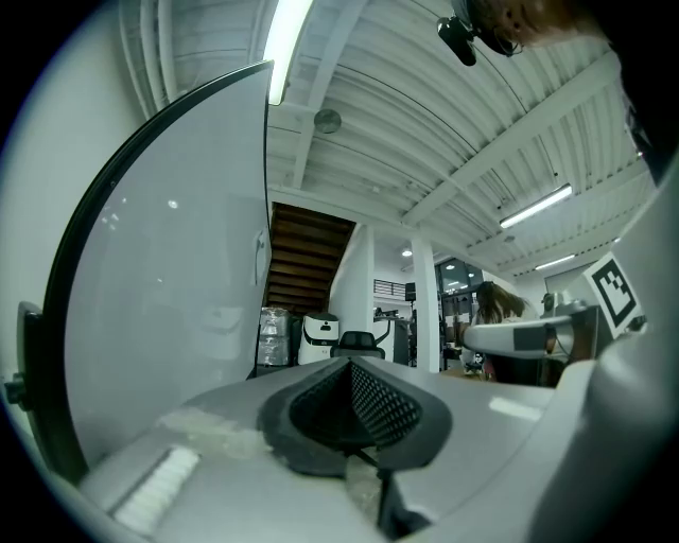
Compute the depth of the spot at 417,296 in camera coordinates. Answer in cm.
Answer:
223.1
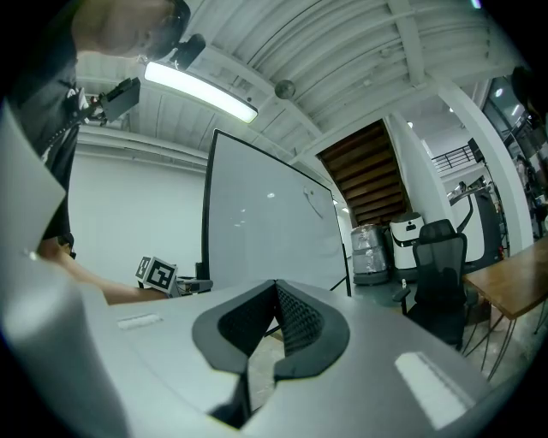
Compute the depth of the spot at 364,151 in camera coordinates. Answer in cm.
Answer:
181.3
